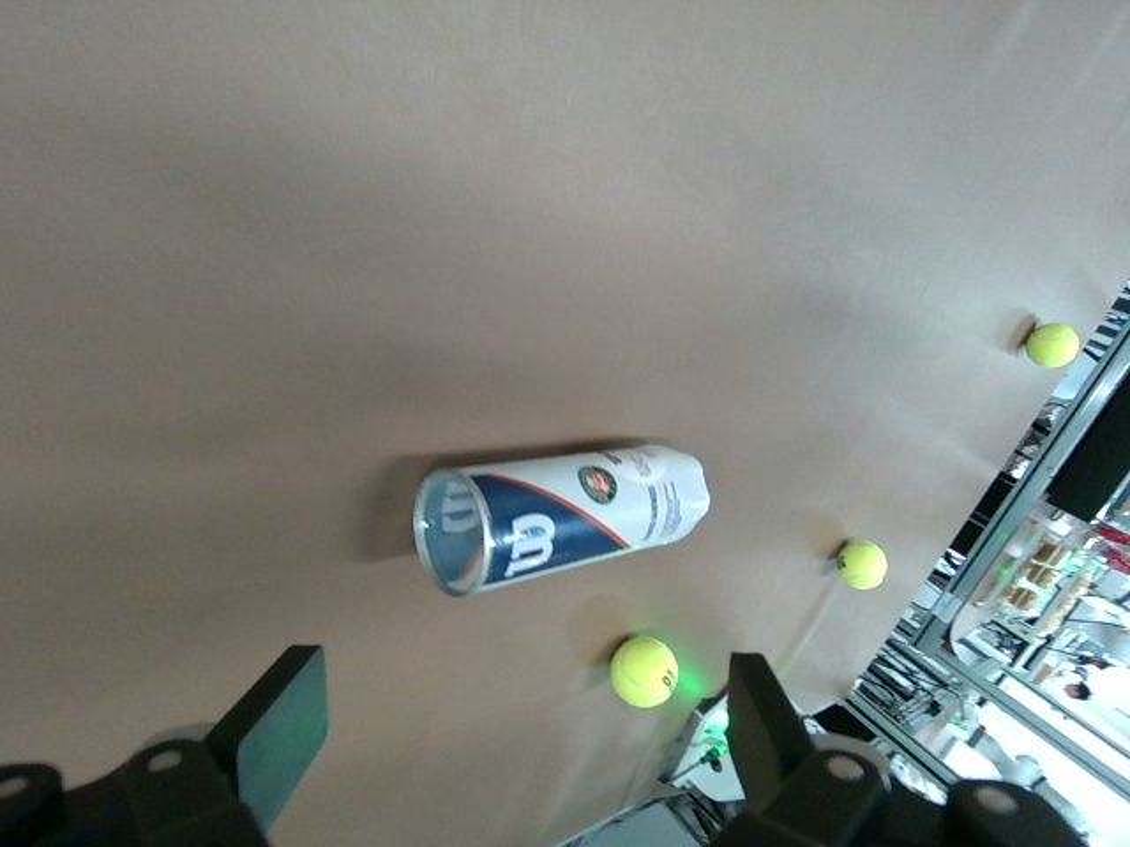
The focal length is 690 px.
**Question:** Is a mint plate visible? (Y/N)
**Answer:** N

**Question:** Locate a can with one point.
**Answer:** 564,517

